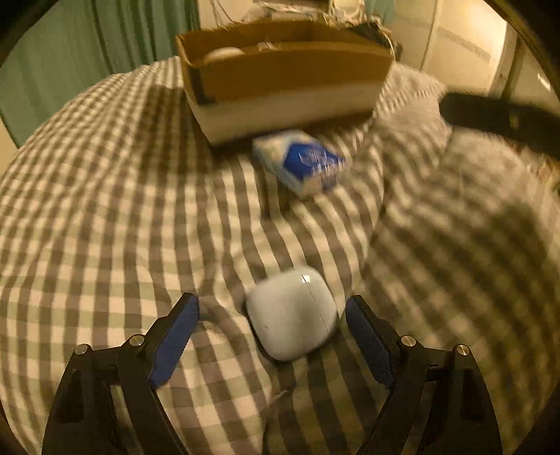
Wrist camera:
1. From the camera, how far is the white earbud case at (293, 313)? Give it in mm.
Approx. 106 mm
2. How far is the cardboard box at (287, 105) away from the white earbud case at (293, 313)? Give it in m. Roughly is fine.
Approx. 0.17 m
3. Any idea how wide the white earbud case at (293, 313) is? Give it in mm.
Approx. 46 mm
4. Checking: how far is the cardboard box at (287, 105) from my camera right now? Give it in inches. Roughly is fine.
Approx. 7 in
